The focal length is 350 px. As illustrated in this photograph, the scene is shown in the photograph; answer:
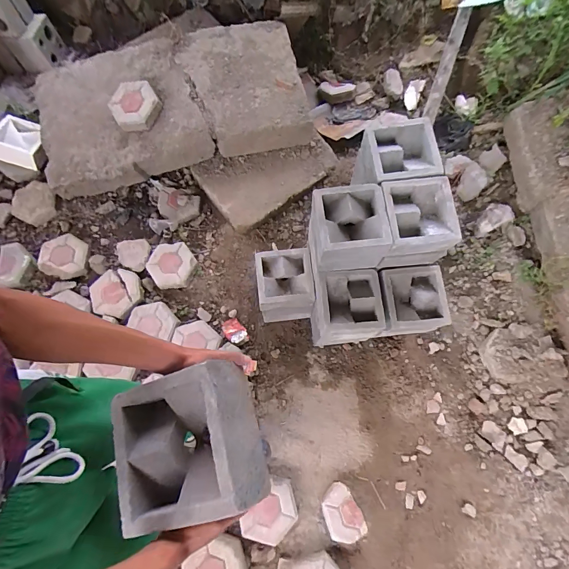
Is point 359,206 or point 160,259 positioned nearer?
point 359,206

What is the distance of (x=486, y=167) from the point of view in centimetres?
162.3

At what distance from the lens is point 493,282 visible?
1499mm

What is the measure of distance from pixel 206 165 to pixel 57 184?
0.682 metres

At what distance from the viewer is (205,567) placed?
3.739ft

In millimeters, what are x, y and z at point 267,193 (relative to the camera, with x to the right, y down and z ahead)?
(-74, -392, 1517)

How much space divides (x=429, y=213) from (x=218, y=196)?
89.8 cm

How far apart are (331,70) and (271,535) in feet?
6.569

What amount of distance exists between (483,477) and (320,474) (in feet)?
1.958

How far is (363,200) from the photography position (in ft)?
3.401

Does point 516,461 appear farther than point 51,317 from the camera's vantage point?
Yes

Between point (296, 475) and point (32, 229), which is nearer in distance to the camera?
point (296, 475)

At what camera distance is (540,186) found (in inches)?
53.23

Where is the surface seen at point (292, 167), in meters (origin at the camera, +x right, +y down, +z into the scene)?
(0.039, -0.535, 1.607)

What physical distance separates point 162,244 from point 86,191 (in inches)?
17.33

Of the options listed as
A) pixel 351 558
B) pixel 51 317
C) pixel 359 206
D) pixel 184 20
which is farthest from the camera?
pixel 184 20

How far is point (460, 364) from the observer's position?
143.6 centimetres

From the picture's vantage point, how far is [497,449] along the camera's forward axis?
1.325m

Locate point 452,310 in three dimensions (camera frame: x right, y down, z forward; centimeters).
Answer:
(71.7, 11.0, 150.5)

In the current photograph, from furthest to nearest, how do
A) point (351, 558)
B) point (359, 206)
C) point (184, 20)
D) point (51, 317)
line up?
point (184, 20), point (351, 558), point (359, 206), point (51, 317)

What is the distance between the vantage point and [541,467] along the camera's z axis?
1285 millimetres

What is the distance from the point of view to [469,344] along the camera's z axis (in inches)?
56.96

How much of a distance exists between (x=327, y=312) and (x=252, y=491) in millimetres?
684
